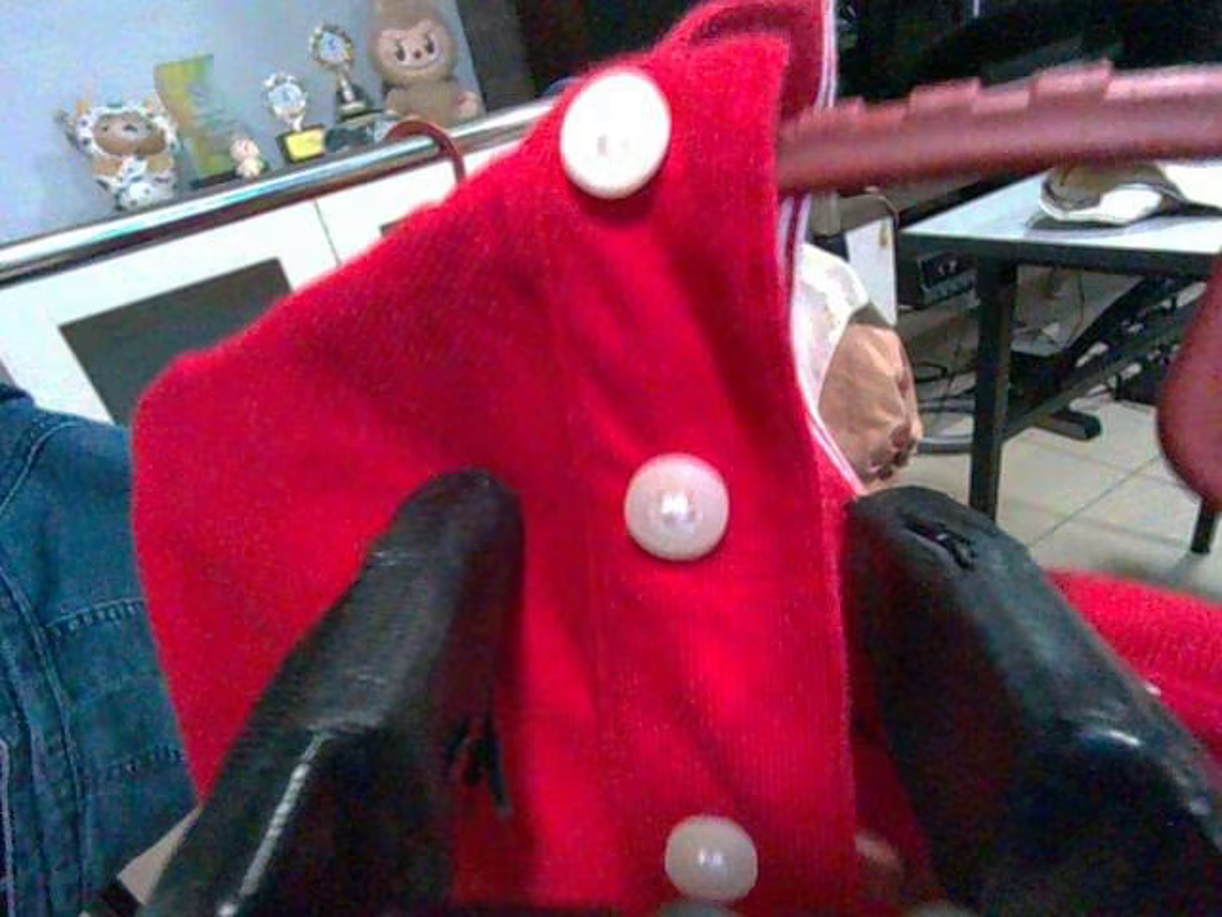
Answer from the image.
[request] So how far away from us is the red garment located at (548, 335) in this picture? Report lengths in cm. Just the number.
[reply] 8.7
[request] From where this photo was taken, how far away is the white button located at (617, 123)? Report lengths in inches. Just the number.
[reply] 3.0
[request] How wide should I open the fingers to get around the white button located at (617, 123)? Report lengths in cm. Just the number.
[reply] 1.2
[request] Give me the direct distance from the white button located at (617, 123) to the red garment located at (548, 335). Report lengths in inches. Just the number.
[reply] 0.9
